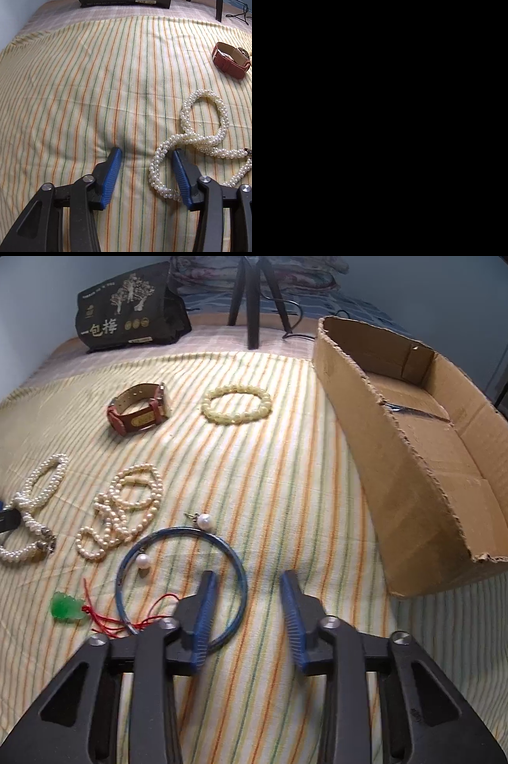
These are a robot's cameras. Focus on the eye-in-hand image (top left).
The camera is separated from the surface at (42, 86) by 15.1 cm.
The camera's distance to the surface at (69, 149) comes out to 12.2 cm.
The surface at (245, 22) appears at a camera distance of 21.9 cm.
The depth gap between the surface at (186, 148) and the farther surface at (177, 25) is 7.4 cm.
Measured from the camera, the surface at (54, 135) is 12.8 cm away.
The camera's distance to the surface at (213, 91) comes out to 13.3 cm.
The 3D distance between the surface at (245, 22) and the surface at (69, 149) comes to 51.3 cm.
